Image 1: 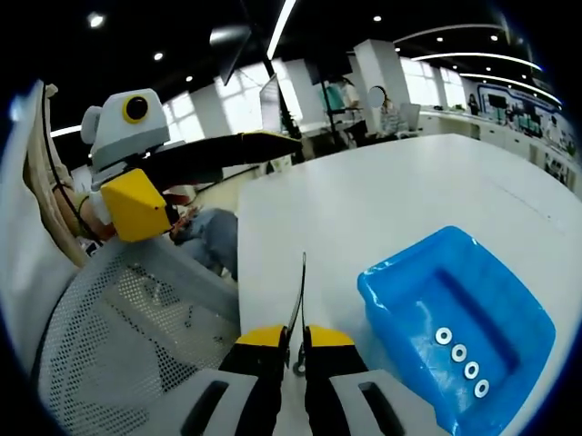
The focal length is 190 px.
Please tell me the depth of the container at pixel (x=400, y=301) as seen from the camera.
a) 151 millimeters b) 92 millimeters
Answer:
a)
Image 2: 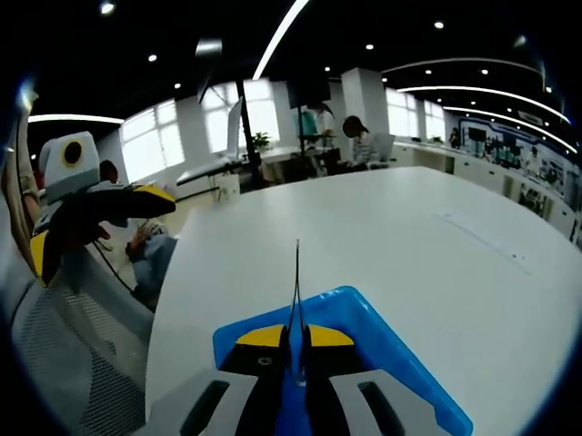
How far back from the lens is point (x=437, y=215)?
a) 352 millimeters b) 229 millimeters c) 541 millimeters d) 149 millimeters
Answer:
a)
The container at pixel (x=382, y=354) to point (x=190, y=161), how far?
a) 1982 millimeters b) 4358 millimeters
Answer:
b)
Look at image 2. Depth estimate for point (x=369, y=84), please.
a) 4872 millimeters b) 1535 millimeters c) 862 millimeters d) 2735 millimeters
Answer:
d)
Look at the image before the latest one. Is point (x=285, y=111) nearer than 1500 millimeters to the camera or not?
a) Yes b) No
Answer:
a)
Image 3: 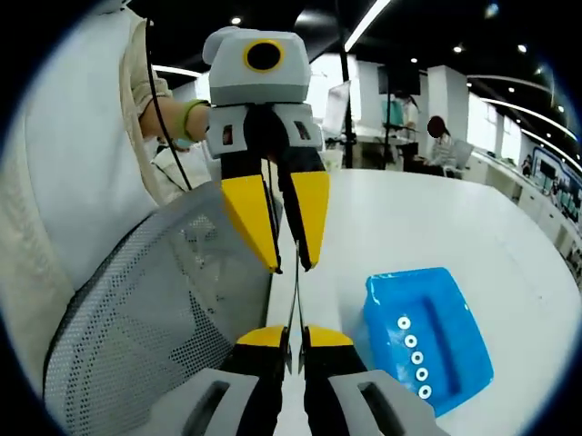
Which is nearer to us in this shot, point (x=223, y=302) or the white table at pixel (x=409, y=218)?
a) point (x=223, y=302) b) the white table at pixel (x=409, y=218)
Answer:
a)
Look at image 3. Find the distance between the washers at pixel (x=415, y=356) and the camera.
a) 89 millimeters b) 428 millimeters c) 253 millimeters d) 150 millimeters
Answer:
d)
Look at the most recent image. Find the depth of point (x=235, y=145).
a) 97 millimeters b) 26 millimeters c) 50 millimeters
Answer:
a)
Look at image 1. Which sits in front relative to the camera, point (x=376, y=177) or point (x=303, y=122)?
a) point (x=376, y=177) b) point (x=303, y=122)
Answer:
a)
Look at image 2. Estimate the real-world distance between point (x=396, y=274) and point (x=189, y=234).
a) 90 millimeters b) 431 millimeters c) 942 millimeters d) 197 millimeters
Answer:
b)
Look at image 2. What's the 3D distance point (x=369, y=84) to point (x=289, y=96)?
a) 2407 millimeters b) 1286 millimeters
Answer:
a)
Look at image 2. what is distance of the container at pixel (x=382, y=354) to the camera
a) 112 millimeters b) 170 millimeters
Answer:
a)
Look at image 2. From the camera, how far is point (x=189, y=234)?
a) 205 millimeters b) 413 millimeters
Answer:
b)
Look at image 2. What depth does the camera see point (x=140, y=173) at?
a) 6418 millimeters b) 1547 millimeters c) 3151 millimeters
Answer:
c)
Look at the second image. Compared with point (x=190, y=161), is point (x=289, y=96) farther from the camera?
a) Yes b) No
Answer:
b)
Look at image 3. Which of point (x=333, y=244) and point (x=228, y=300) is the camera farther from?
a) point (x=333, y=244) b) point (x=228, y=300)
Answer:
a)
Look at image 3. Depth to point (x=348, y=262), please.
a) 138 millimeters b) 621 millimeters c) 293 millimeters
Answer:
c)
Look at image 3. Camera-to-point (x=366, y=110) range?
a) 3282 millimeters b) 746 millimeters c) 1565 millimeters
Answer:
a)
